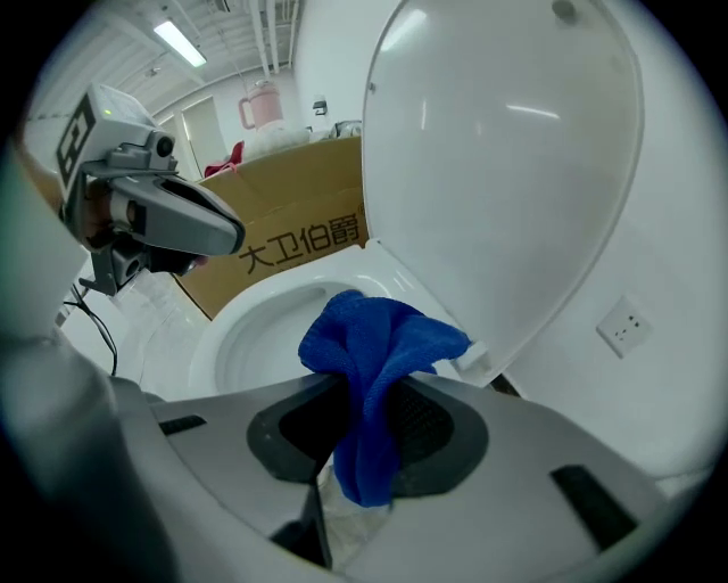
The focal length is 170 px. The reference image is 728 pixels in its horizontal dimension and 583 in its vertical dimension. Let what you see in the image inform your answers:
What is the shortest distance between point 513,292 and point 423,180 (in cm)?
15.6

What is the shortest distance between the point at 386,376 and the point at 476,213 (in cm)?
15.3

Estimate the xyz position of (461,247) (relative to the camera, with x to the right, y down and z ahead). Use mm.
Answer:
(100, -41, 166)

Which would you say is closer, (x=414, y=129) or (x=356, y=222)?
(x=414, y=129)

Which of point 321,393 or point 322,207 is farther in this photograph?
point 322,207

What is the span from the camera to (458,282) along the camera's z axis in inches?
7.24

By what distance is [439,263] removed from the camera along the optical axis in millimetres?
208

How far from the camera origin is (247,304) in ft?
1.06

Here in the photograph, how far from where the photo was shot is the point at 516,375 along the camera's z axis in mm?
364

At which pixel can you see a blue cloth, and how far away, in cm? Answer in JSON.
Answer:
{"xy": [377, 354], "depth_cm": 10.1}

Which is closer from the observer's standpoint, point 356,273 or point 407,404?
point 407,404

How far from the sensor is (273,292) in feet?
1.11

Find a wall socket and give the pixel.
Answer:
[621, 328]

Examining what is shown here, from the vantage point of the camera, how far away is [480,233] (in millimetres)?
136

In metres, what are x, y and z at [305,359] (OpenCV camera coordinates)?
(-0.040, 0.048, 0.105)

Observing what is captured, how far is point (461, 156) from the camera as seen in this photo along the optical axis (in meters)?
0.12

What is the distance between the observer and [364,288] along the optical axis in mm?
308

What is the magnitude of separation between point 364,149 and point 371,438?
1.352 ft
